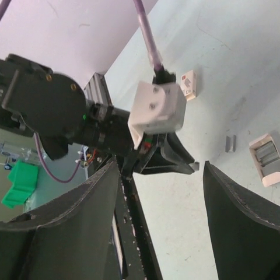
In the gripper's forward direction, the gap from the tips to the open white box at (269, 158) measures 10.3cm.
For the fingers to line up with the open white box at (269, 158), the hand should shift 14.0cm to the right.
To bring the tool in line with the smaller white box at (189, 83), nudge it right.
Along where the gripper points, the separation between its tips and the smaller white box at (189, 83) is 29.7cm.
